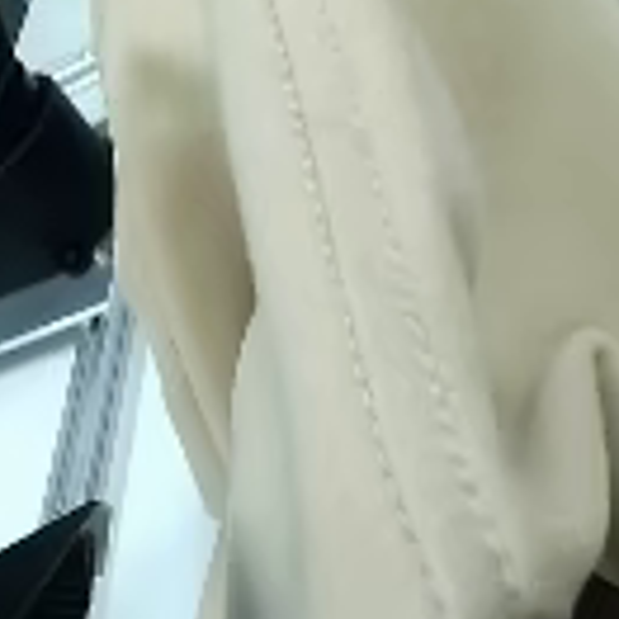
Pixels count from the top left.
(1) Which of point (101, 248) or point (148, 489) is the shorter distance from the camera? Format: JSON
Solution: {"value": "point (148, 489)"}
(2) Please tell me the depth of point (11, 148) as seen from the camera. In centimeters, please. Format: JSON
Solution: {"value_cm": 60.1}
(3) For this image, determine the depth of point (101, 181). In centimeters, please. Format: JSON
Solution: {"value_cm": 64.9}
